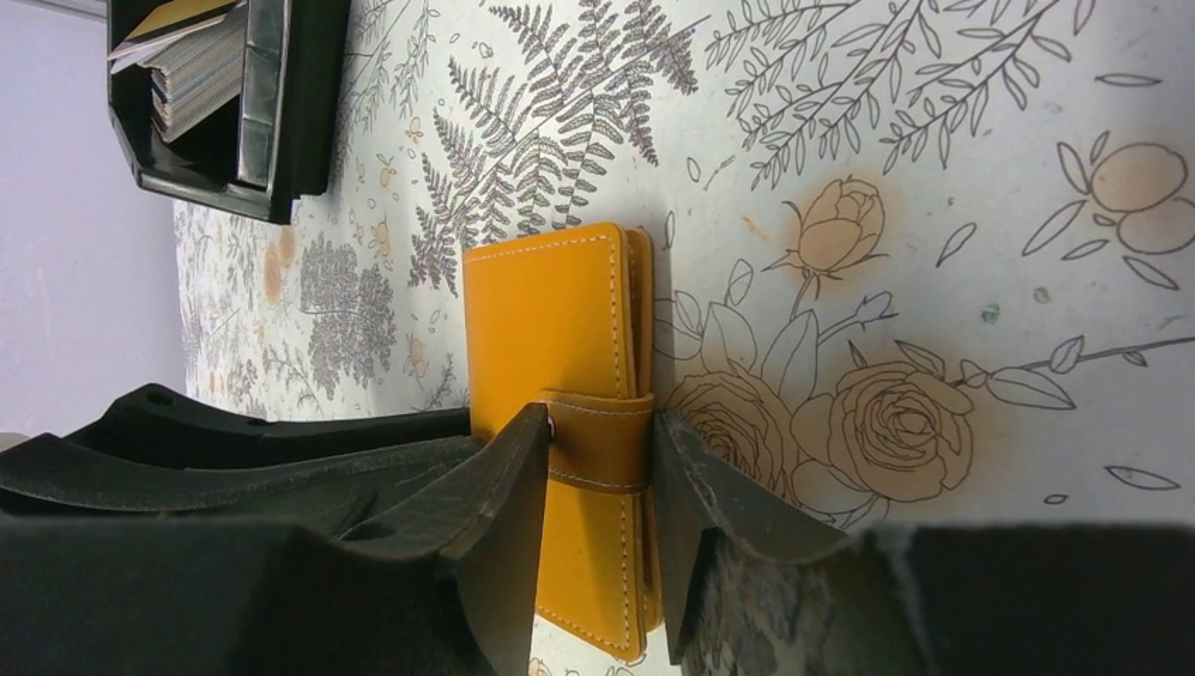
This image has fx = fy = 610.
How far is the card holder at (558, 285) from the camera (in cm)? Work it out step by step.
Actual size ≈ 10.7 cm
Opposite edges: (557, 232), (566, 629)
Apparent size = √((566 − 557)² + (629 − 232)²) = 397 px
Distance from the camera = focal length × actual size ÷ apparent size = 610 × 10.7 ÷ 397 = 16.4 cm
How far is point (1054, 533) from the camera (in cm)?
3.4
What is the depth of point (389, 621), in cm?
4.7
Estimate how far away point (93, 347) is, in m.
0.652
